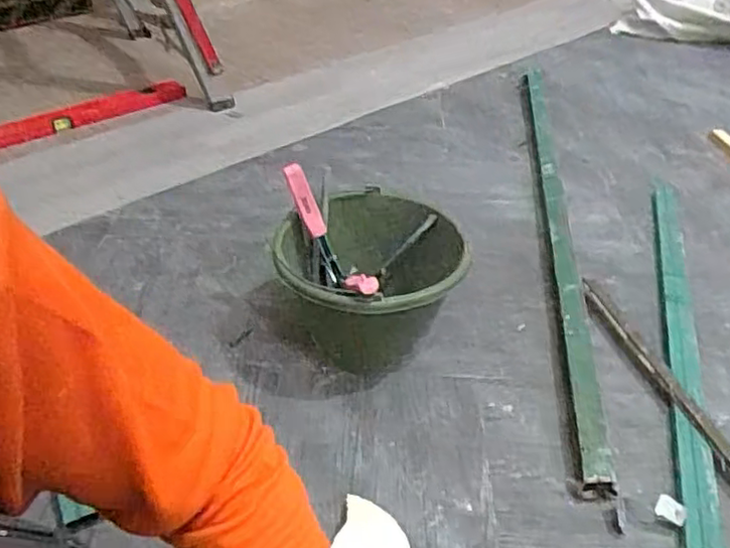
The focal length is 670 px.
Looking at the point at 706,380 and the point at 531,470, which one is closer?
the point at 531,470

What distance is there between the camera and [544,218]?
1.23 metres

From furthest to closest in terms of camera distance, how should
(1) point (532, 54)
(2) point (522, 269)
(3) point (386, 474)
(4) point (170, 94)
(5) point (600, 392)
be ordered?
(1) point (532, 54), (4) point (170, 94), (2) point (522, 269), (5) point (600, 392), (3) point (386, 474)

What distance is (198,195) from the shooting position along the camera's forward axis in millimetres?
1267

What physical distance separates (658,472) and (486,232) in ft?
1.76

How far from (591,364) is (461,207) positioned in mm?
445

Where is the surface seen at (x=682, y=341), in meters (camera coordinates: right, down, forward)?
(0.458, 0.098, 0.965)

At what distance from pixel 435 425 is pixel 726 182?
90.2 centimetres

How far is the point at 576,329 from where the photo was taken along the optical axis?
0.97 m

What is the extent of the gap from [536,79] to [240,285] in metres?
0.96

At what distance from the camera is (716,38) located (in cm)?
191.8

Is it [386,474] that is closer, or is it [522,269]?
[386,474]

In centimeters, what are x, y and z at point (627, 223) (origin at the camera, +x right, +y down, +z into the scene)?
(48.0, -9.3, 122.0)

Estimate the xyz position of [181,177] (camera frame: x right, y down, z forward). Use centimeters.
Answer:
(-36.1, -19.0, 131.8)

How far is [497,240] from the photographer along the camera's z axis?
118.4cm

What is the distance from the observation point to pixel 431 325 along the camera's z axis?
978 mm

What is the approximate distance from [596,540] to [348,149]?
3.218 feet

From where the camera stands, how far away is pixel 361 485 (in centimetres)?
77.3

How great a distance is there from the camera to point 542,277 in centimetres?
109.9

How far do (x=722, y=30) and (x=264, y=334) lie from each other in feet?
5.59

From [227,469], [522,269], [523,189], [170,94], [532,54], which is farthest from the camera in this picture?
[532,54]

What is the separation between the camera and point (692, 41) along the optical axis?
195.3cm

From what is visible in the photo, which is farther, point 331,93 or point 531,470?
point 331,93
